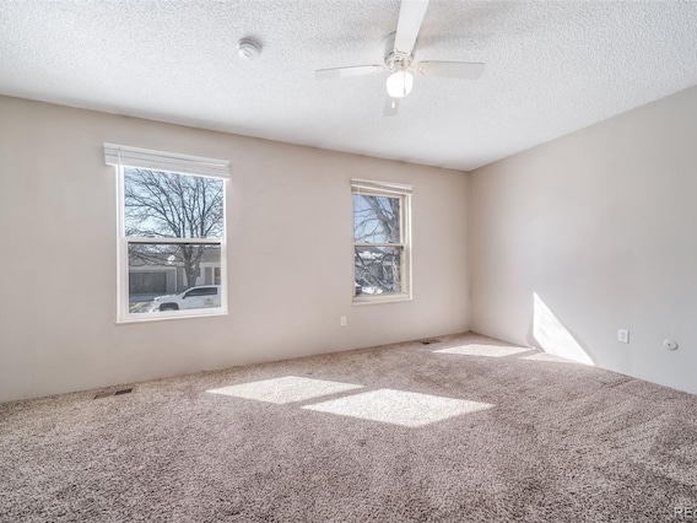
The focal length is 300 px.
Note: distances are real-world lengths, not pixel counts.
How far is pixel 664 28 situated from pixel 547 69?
23.1 inches

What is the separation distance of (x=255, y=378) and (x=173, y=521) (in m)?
1.55

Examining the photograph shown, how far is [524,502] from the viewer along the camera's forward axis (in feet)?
4.40

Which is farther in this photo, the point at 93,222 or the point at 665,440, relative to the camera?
the point at 93,222

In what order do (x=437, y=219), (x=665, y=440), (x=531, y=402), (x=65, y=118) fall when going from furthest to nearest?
(x=437, y=219) > (x=65, y=118) > (x=531, y=402) > (x=665, y=440)

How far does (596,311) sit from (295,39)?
3542 mm

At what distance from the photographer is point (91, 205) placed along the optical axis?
2.75 m

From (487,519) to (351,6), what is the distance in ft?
8.36

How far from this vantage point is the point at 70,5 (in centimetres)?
167

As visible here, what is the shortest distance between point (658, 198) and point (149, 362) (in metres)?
4.77

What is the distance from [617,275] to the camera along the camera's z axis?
2771 millimetres

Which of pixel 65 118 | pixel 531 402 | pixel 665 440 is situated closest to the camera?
pixel 665 440

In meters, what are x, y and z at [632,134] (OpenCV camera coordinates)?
(2.59, -1.15, 2.66)

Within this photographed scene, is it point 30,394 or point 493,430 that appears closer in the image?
point 493,430

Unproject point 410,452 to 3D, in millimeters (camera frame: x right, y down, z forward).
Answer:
(361, 1093, 1725)

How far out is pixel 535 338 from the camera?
3573mm

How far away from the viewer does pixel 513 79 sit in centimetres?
222

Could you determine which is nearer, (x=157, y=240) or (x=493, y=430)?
(x=493, y=430)

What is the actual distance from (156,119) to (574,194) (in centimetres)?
426

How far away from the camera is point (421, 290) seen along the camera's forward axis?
164 inches

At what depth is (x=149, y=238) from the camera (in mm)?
2946

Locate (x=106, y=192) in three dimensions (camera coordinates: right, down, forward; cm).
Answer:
(-214, -61, 279)

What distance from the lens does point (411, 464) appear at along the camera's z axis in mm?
1618
